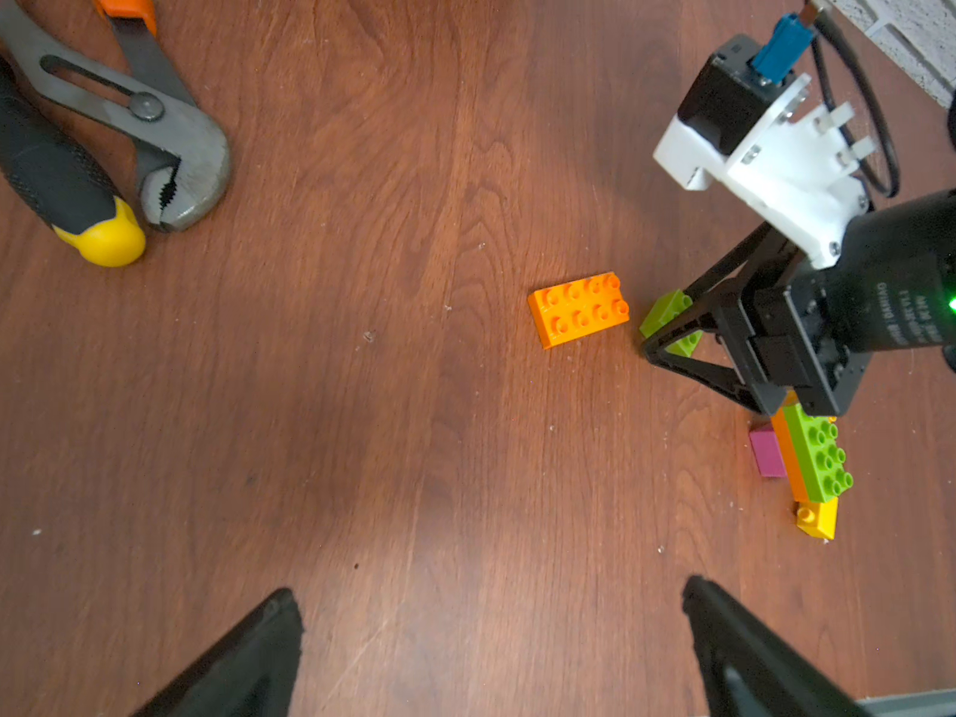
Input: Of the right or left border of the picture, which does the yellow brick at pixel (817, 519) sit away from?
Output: left
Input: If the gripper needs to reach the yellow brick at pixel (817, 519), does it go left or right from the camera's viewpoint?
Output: right
